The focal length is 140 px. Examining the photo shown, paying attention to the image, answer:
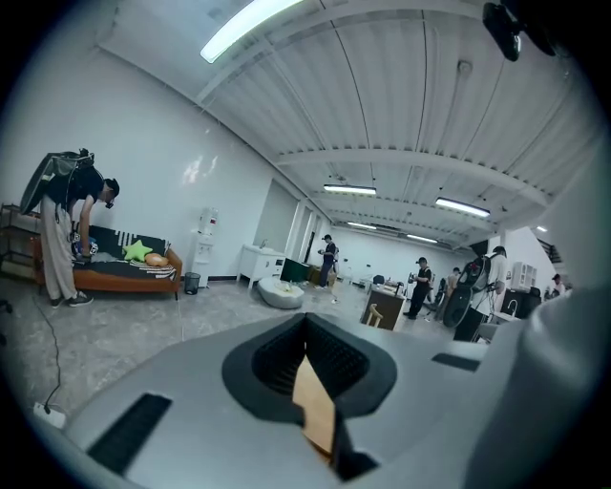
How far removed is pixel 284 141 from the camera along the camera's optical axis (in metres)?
2.319

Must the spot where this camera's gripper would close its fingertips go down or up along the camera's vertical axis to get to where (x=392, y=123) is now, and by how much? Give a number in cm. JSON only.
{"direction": "up", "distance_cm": 155.4}

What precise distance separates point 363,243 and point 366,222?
0.884 meters

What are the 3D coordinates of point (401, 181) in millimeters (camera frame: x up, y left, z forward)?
(1244, -1968, 2476)

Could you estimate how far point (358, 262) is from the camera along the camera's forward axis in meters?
5.378

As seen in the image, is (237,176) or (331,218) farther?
(331,218)

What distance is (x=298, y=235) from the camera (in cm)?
485.9

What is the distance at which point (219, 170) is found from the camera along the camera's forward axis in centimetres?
205.4

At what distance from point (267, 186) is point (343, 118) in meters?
2.128

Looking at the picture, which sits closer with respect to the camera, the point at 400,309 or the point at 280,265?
the point at 400,309

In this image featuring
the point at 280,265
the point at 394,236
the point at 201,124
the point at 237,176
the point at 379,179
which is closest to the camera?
the point at 201,124

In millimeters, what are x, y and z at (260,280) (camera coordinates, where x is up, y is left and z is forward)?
(-718, 852, 2643)

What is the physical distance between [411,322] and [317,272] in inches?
122.59

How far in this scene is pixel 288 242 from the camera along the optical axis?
4468 mm

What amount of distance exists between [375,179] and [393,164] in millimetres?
638

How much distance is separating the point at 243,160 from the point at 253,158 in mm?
249

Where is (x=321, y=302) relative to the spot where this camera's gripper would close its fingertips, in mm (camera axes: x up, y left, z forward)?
(-1275, -362, 2954)

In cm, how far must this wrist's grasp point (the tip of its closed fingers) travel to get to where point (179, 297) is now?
222.2

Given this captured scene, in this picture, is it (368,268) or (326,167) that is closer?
(326,167)

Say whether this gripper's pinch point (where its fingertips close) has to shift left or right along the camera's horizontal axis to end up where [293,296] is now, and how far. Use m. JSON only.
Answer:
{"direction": "left", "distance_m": 0.195}

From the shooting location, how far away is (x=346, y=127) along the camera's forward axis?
1.657 meters

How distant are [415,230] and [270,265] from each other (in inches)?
194.08

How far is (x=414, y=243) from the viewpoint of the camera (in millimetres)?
4565

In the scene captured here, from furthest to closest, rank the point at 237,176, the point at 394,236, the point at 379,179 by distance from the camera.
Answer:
the point at 394,236 → the point at 379,179 → the point at 237,176

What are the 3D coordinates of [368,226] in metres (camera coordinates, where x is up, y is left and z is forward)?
(0.598, -2.347, 5.058)

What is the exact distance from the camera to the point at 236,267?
2.841 metres

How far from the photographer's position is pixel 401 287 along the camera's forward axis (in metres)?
1.847
